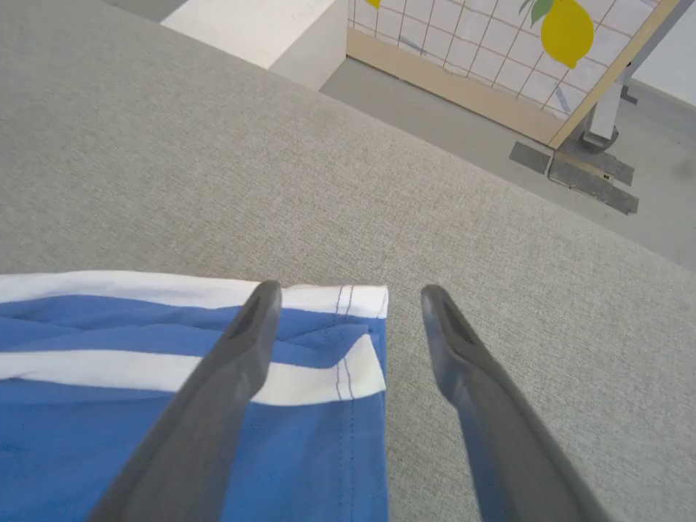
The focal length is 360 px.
> Tell me how far into the scene the spot at [272, 110] sits, measured from the camera. (in metres) Leave out the unit.
0.229
> Can you see whether the garment seen at [56, 405] or the white block seen at [264, 29] is farther from the camera?
white block
> Where along the depth axis is the lemon-print grid panel seen at [527, 51], counting from the camera? (in metres) Leave out the unit.
0.563
> Note to self: check how much farther the spot at [133, 278] is from the camera than the spot at [258, 322]. (in metres) Leave out the unit.
0.074
> Distance from the white block seen at [264, 29] to the lemon-print grid panel seen at [527, 51]? (in metres) Leave out the unit.
0.419
> Which of the spot at [348, 67] and the spot at [677, 465] is the camera farther from?
spot at [348, 67]
> Give the depth of the spot at [458, 144] relative to the camera. (in metres) Leave out the unit.
0.682
> The spot at [277, 154] — depth? (in metres) Leave out the unit.
0.213
